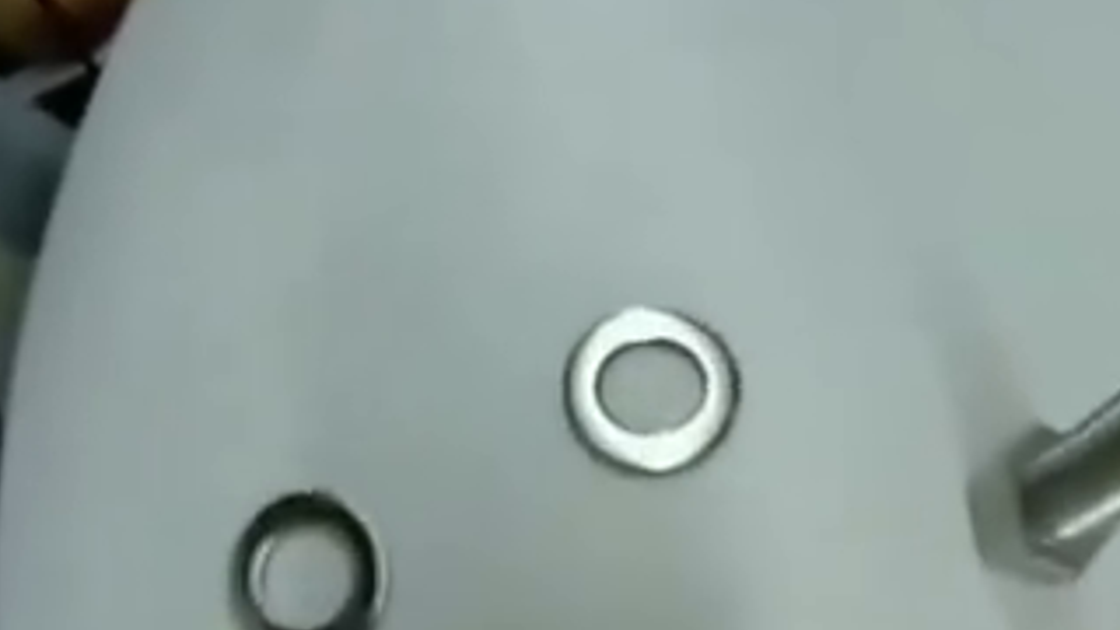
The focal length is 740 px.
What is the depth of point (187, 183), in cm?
18.5
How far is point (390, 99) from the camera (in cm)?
19.2
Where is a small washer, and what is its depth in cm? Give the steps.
Position in the image: (642, 327)
Endpoints: (592, 331), (711, 450)
Size in the image = √((711 − 592)² + (450 − 331)²) = 168 px
True size ≈ 3.6 cm
Distance = focal length × true size / size in the image = 740 × 3.6 / 168 = 15.9 cm
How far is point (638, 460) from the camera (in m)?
0.15
